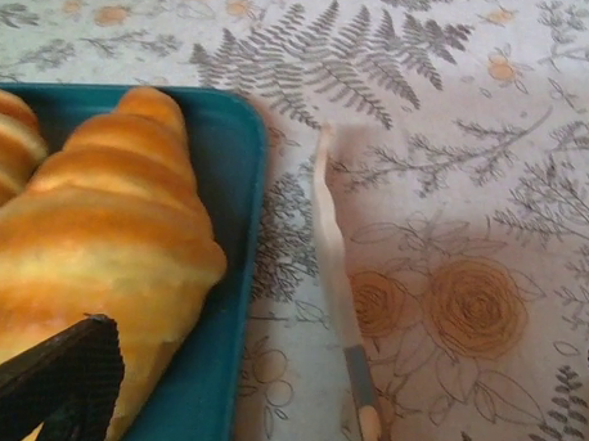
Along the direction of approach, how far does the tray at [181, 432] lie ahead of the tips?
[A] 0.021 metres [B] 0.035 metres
[B] 0.035 metres

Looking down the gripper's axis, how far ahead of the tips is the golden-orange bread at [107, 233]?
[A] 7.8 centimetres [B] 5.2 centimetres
[B] 5.2 centimetres

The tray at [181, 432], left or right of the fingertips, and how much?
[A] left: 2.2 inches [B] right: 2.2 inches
[A] left: 2.2 inches

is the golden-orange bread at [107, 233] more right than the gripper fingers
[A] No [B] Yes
[A] No

